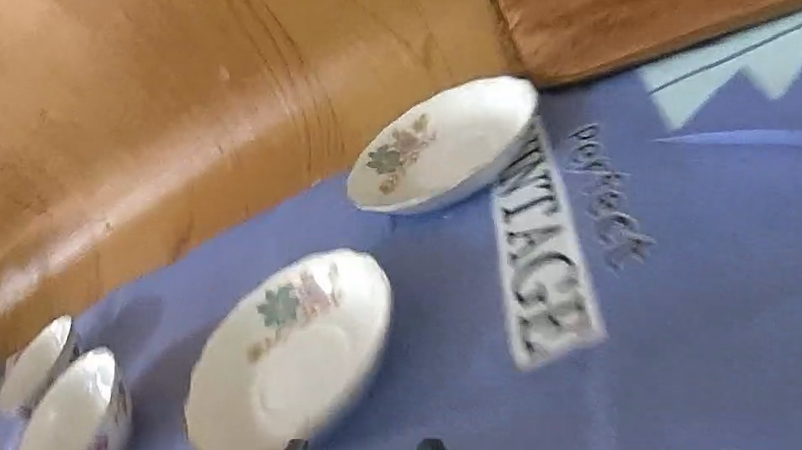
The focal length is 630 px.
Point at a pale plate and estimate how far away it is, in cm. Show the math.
Location: (294, 356)
Endpoints: (190, 438), (388, 281)
Apparent size = sqrt((388 - 190)^2 + (438 - 281)^2) = 253 px
True size: about 11.6 cm
Depth = focal length * true size / apparent size = 630 * 11.6 / 253 = 28.9 cm
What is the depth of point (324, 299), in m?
0.309
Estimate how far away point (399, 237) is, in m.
0.325
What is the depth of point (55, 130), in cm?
48.2
